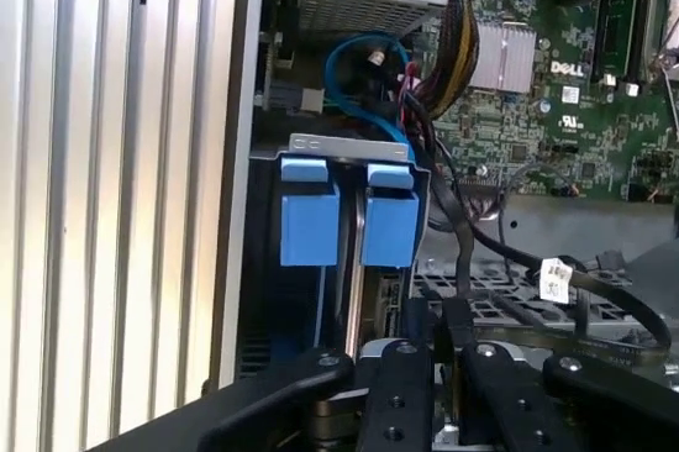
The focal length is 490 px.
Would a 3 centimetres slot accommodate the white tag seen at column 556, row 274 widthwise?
yes
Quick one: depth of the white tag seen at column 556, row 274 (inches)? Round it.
9 inches
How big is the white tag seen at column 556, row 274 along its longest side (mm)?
19 millimetres
